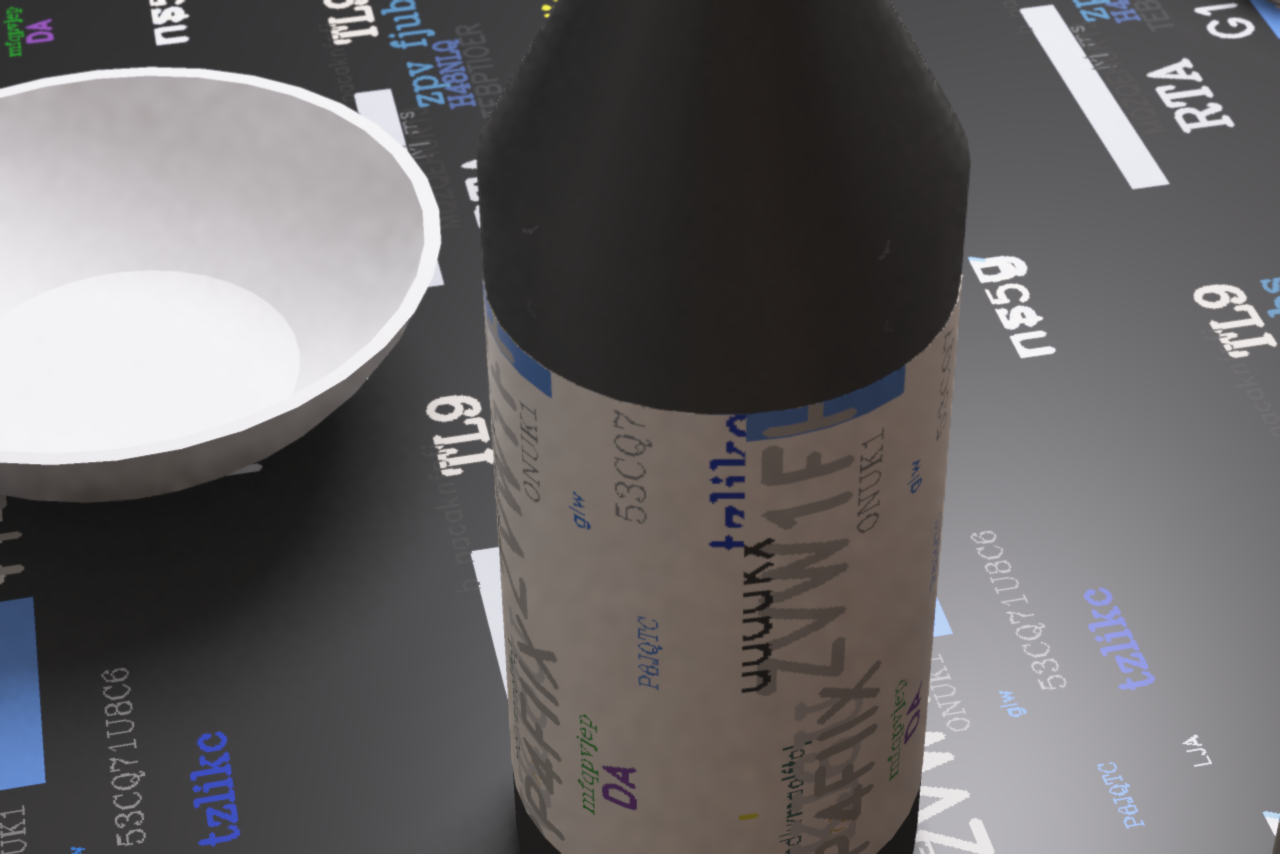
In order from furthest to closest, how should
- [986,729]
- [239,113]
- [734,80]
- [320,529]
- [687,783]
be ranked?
[239,113] > [320,529] > [986,729] > [687,783] > [734,80]

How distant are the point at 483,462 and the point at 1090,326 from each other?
125 millimetres

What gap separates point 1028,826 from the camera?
1.429ft

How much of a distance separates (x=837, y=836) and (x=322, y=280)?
185mm

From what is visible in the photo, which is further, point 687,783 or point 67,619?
point 67,619

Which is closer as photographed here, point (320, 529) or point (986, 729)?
point (986, 729)

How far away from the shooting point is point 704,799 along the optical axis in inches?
15.32

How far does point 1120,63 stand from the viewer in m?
0.611

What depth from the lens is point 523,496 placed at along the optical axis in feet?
1.221

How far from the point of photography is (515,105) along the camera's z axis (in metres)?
0.347

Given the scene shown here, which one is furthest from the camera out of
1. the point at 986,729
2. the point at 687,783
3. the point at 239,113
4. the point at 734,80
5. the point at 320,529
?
the point at 239,113

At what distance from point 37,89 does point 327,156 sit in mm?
61

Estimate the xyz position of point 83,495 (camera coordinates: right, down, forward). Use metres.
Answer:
(-0.097, 0.012, 0.471)

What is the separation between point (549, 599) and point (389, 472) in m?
0.132

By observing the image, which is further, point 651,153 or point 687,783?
point 687,783

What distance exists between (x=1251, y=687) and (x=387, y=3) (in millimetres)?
280

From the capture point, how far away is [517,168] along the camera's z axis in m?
0.343

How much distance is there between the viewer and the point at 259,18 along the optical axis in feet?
2.069

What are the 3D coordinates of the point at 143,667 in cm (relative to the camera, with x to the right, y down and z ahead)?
(-8.6, 4.1, 46.6)

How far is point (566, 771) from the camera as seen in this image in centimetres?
39.9

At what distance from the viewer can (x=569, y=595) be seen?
37.4cm

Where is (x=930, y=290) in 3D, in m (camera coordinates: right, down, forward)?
(0.037, -0.018, 0.347)

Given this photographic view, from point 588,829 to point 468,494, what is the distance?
4.35 inches
